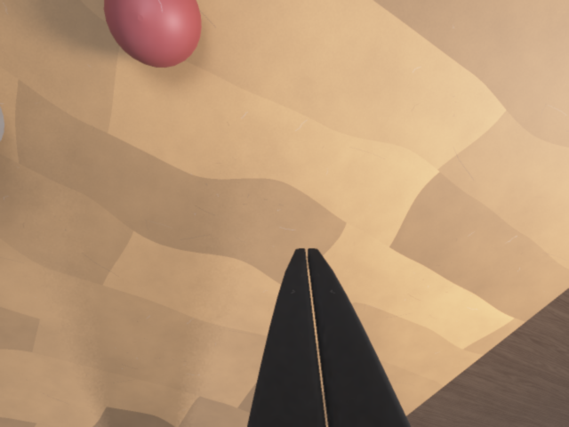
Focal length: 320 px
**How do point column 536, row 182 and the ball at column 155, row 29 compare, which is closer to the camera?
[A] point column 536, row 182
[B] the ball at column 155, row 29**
B

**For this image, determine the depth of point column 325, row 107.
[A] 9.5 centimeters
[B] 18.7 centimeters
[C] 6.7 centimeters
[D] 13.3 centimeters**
B

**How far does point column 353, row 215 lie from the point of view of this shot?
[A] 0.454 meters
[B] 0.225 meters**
B

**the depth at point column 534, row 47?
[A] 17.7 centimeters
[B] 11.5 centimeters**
A

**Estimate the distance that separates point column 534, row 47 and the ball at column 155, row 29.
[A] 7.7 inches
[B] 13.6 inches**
A

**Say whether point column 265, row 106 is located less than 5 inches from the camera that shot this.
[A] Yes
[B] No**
B

